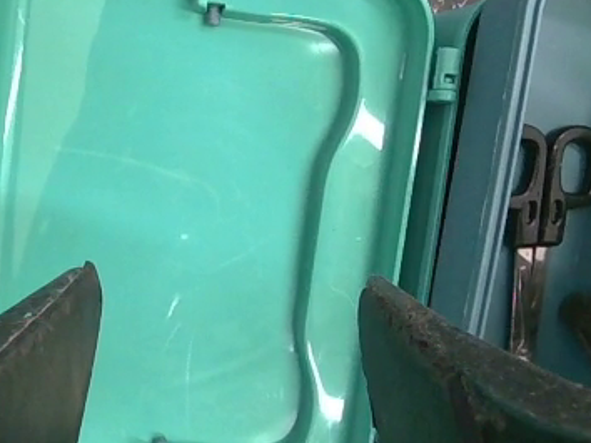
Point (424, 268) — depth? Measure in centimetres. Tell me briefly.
From the lens, point (424, 268) is about 24.5 centimetres away.
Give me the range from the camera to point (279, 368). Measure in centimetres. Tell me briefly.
Point (279, 368) has a depth from the camera of 26.0 centimetres.
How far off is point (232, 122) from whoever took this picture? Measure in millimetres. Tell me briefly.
From the lens, point (232, 122) is about 244 millimetres away.
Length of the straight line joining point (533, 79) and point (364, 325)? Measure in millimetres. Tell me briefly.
Taking depth into account, point (533, 79) and point (364, 325) are 155 millimetres apart.
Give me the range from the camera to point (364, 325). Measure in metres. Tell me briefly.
The estimated depth of point (364, 325) from the camera is 0.142 metres.
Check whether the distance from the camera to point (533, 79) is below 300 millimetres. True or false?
True.
